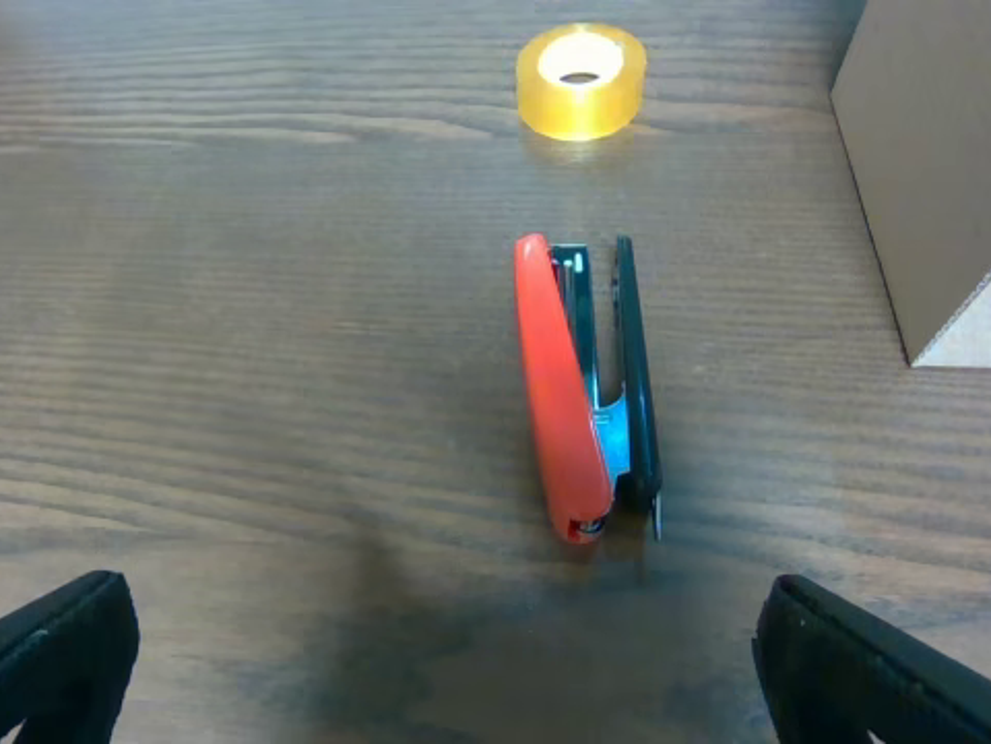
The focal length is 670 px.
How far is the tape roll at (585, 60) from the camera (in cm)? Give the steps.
Physical size ≈ 5.0 cm
Edge pixels: (517, 81), (643, 81)
Size in pixels = 643 − 517 = 126 px
Depth = focal length × physical size / size in pixels = 670 × 5.0 / 126 = 26.6 cm
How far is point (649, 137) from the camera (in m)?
0.273
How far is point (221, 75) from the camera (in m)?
0.338
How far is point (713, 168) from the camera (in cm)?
26.0
